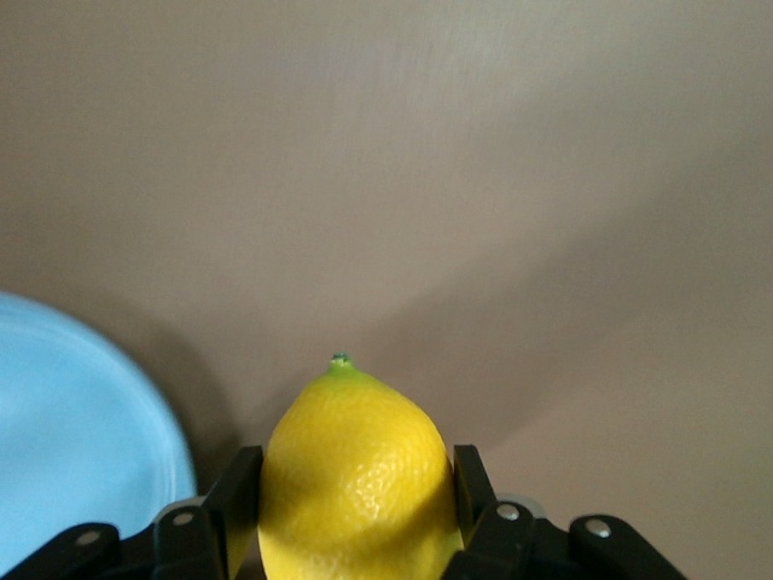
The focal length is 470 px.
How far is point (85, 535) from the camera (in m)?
0.102
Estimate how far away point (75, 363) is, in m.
0.204
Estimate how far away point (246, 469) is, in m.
0.138
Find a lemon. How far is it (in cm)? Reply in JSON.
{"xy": [358, 504], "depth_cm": 11.9}
